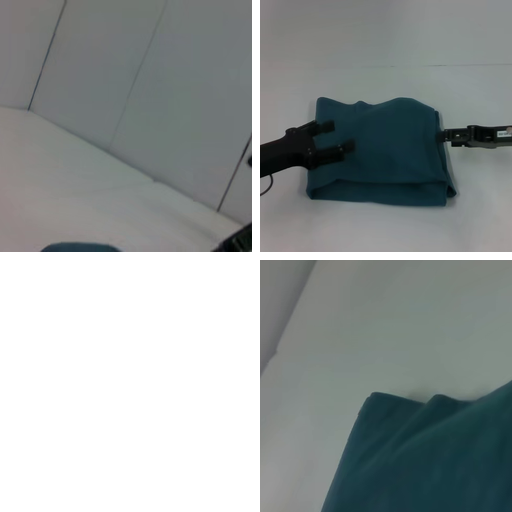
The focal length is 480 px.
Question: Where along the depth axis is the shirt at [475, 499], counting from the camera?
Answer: Approx. 31 cm

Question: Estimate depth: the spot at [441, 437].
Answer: Approx. 37 cm

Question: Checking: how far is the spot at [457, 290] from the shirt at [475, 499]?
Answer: Approx. 24 cm

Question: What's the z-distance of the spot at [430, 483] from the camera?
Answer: Approx. 35 cm

